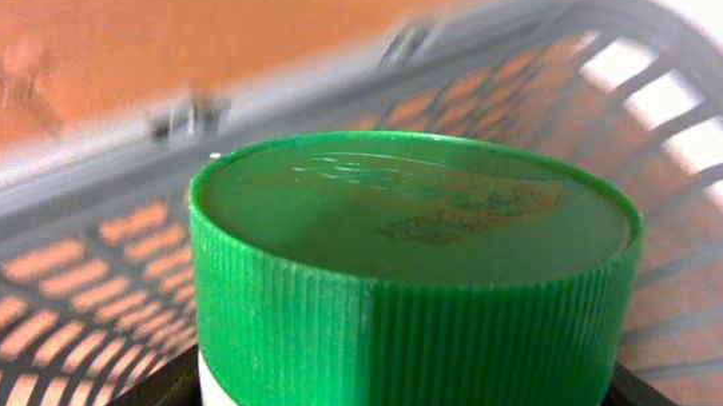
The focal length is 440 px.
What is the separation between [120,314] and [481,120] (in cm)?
25.1

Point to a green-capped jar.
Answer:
(408,227)

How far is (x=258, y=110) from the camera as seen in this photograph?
0.187 metres

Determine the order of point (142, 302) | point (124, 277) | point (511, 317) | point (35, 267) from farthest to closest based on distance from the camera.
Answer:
point (142, 302) > point (124, 277) > point (35, 267) > point (511, 317)

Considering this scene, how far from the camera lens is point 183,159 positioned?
7.25 inches

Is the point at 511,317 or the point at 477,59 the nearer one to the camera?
the point at 511,317

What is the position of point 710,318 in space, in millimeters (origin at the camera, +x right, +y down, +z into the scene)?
(224, 74, 265)

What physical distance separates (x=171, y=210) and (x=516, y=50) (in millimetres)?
202

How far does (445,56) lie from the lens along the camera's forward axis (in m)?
0.218

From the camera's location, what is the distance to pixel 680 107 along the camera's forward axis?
23.1cm

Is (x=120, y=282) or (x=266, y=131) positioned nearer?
(x=266, y=131)

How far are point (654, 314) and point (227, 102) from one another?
321 mm

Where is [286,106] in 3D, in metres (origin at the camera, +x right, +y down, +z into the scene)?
(-0.033, -0.042, 0.192)

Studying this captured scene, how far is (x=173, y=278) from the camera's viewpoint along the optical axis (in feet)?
0.834

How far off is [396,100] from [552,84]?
12.7 centimetres

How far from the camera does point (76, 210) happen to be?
17.8cm

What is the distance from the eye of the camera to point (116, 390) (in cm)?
29.9

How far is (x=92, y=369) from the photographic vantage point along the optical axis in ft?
0.891
